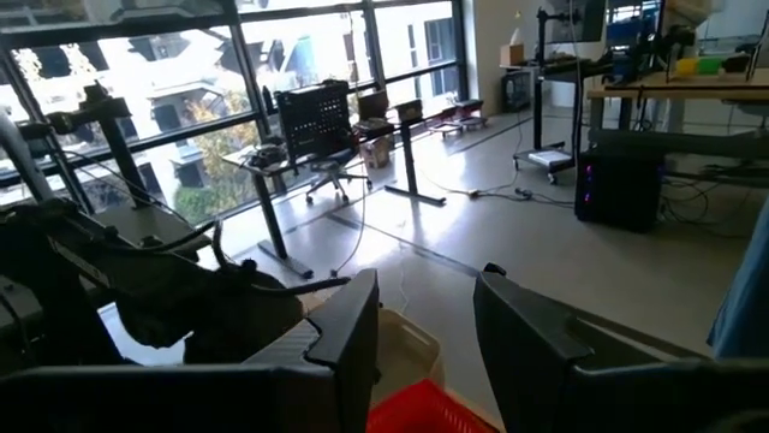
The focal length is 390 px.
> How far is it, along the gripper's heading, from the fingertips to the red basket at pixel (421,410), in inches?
11.0 in
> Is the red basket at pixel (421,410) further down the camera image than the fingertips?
yes
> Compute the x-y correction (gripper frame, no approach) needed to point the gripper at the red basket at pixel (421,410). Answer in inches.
right: 1.0 in; down: 13.6 in
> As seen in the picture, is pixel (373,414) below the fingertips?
yes
